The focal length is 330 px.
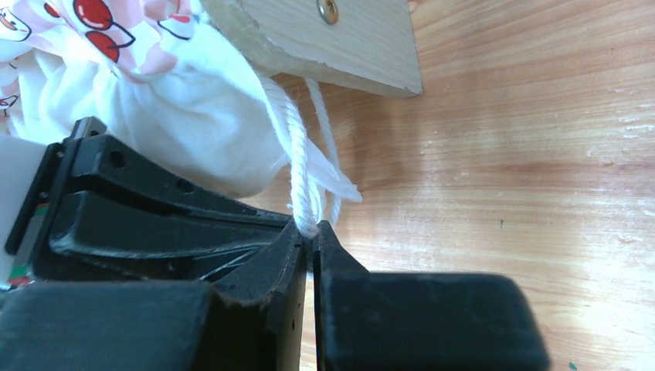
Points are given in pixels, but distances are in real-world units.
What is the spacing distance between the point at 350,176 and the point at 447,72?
3.70 inches

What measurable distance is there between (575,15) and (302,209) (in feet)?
0.531

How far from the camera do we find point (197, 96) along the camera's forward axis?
0.145 m

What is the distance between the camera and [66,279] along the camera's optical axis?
119 mm

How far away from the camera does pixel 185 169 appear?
16.9cm

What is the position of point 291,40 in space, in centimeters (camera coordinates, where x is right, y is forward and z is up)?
(-1.0, 10.6, 4.6)

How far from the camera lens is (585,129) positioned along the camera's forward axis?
16.0 cm

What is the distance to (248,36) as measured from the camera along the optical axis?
0.097 meters

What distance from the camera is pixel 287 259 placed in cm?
9.6

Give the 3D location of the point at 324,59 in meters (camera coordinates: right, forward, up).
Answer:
(0.000, 0.120, 0.045)

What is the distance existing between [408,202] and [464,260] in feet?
0.160

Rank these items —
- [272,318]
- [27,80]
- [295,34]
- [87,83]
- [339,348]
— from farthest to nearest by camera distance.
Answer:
[27,80] > [87,83] > [295,34] > [272,318] > [339,348]

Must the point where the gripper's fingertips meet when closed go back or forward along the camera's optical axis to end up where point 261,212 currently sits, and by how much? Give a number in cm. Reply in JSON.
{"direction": "forward", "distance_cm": 2.8}

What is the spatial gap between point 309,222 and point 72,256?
0.289 feet

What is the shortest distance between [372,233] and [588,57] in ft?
0.508

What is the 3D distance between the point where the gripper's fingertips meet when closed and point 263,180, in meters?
0.061

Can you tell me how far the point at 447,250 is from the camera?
0.677 ft

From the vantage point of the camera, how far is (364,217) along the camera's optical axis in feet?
0.782

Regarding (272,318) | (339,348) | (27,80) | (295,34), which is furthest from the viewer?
(27,80)

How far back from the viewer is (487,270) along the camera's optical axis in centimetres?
19.4

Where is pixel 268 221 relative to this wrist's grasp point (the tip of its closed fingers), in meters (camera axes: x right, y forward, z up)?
(-0.023, 0.025, -0.002)

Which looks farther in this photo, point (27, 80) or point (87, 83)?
point (27, 80)

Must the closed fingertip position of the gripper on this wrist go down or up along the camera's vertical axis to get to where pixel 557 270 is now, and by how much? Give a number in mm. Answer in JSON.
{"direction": "down", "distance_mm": 28}

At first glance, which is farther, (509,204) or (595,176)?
(509,204)

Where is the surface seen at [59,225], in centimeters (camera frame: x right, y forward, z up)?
(-9.4, 11.7, -1.5)

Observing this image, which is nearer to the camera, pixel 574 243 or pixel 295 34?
pixel 295 34

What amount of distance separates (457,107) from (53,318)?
0.201 metres
